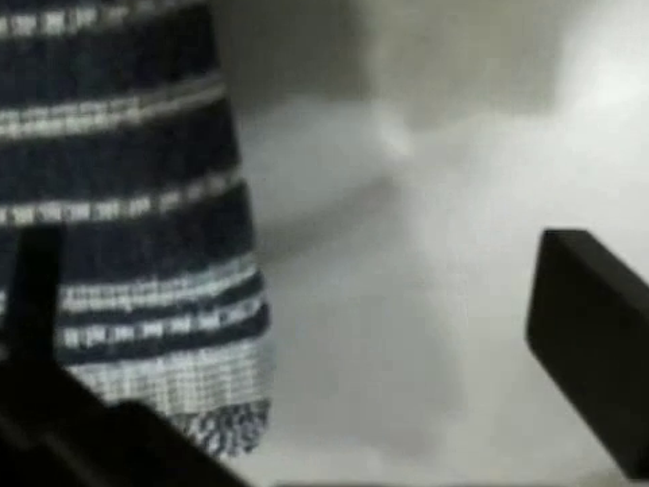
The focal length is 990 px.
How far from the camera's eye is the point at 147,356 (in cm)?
20.4

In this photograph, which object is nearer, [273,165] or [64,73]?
[64,73]

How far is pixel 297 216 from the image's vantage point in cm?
25.4

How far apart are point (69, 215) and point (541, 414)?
140 millimetres

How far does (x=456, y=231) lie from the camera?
0.26 metres

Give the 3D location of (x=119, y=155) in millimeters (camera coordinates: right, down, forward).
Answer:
(-41, -18, 196)

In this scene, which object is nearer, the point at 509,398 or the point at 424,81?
the point at 424,81

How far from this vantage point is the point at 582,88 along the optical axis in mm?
239

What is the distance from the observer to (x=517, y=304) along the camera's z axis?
263 mm

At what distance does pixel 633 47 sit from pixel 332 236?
8.1 cm

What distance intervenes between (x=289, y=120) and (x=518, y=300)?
0.07m

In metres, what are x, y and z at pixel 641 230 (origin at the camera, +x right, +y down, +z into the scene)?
(0.073, -0.004, 0.254)

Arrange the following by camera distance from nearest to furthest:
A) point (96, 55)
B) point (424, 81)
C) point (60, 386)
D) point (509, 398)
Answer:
1. point (60, 386)
2. point (96, 55)
3. point (424, 81)
4. point (509, 398)

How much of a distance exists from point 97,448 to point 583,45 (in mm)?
175

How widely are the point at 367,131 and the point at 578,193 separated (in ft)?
0.17

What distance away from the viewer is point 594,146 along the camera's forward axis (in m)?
0.24

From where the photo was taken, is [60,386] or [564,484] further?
[564,484]

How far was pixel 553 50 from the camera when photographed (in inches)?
9.28

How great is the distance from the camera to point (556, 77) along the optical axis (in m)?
0.24

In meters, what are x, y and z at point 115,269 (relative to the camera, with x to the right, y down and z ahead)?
(-0.043, 0.006, 0.200)

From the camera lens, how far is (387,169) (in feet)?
0.81

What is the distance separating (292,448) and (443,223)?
0.08 meters

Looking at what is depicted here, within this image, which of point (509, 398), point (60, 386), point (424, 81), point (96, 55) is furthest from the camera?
point (509, 398)
